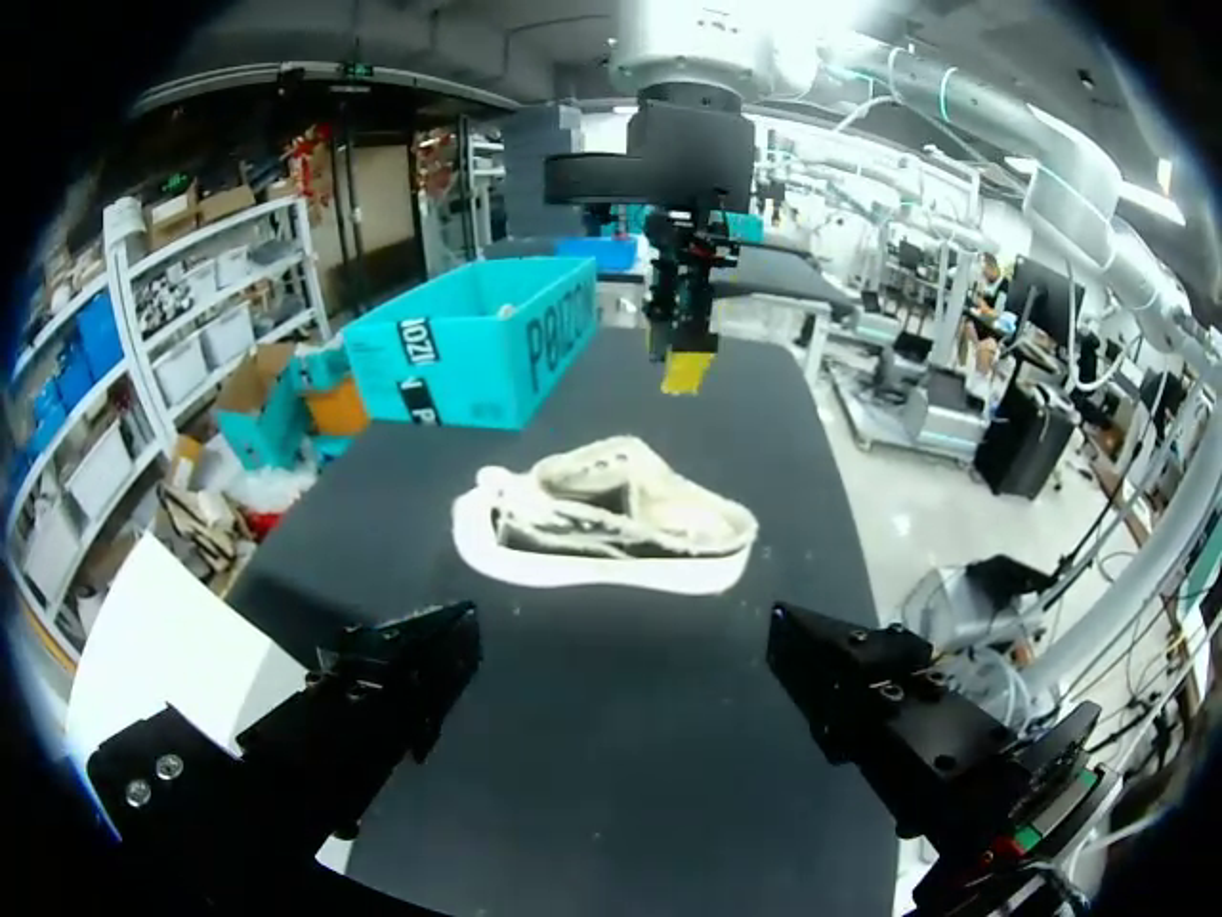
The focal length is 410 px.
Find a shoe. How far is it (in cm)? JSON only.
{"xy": [600, 514], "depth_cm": 26.9}
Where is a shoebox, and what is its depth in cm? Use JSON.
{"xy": [464, 352], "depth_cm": 45.2}
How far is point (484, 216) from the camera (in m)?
2.956
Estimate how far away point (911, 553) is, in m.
1.220
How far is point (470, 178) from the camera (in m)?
2.738
